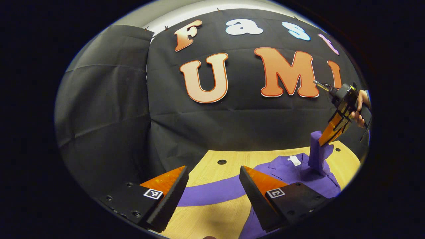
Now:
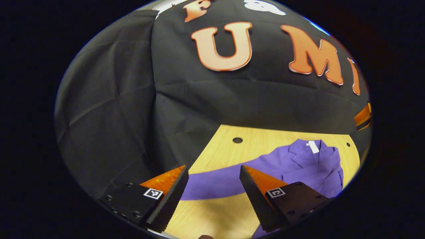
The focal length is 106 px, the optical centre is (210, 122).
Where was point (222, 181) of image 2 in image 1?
[206, 194]
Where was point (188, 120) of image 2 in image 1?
[179, 146]
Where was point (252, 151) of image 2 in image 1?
[234, 170]
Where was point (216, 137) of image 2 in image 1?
[204, 160]
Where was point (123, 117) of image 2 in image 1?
[123, 139]
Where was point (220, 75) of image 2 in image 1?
[204, 107]
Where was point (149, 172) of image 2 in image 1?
hidden
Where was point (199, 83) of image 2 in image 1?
[187, 114]
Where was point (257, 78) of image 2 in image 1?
[234, 107]
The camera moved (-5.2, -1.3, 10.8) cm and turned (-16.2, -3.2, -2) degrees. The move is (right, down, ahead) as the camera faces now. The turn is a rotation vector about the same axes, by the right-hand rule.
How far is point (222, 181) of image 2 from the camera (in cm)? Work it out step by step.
Same point in image 1: (206, 194)
Lens distortion: too large to triangulate
Depth: about 34.8 cm
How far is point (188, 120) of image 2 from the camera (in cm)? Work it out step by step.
Same point in image 1: (179, 146)
Lens distortion: too large to triangulate
Depth: about 79.3 cm
